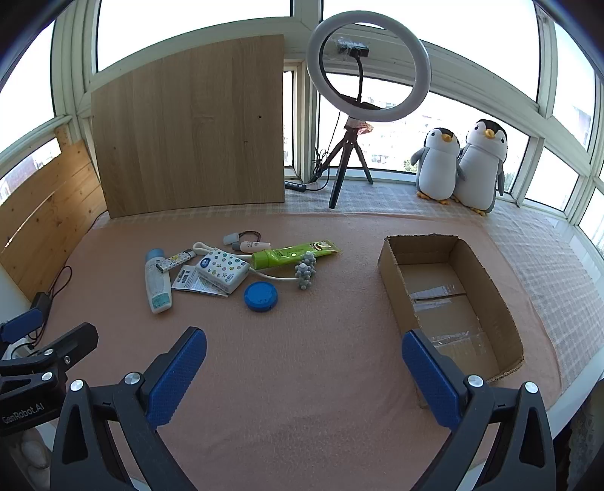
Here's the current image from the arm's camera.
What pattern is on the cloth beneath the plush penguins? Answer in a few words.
A checked grid pattern
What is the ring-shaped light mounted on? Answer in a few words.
A small black tripod
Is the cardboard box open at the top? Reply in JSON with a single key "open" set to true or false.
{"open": true}
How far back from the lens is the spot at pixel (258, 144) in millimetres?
Somewhere near 460 mm.
